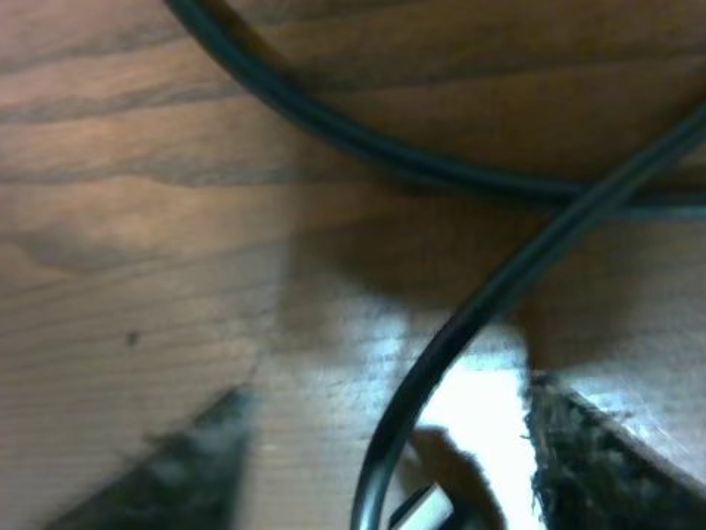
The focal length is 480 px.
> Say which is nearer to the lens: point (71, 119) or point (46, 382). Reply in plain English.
It's point (71, 119).
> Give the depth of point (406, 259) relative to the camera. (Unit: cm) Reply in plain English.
Point (406, 259) sits about 10.0 cm away.
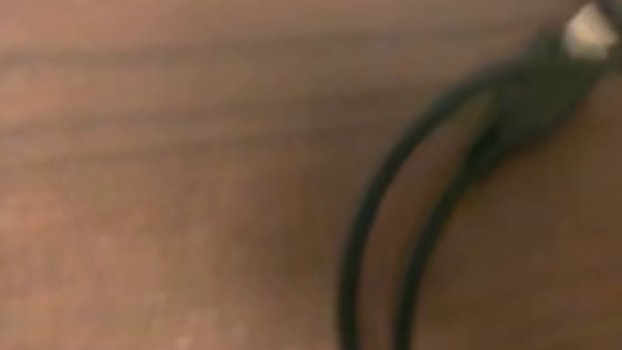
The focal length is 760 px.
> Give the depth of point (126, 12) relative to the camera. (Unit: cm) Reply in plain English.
Point (126, 12) sits about 24.3 cm away.
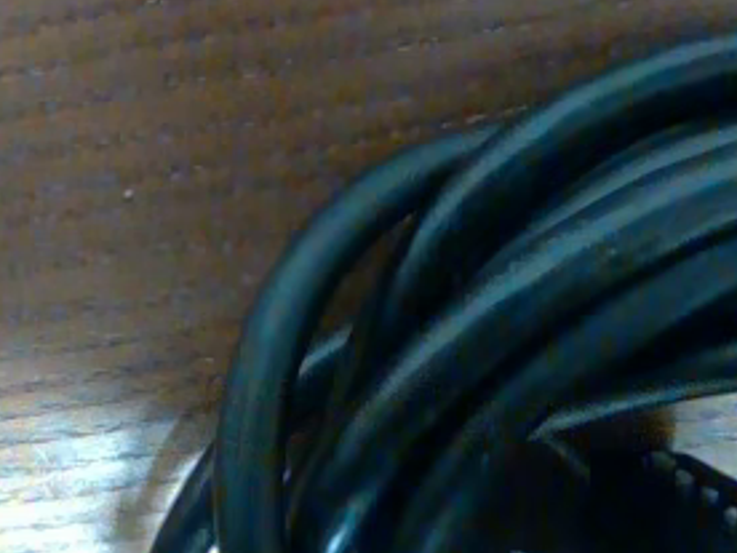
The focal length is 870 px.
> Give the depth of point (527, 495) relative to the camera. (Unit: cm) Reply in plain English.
Point (527, 495) sits about 10.4 cm away.
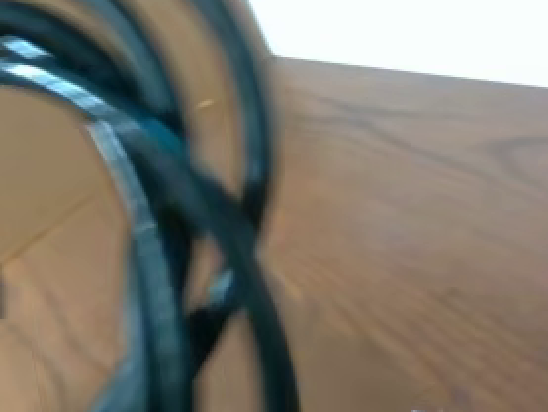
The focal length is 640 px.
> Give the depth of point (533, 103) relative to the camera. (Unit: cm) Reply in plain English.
Point (533, 103) sits about 72.6 cm away.
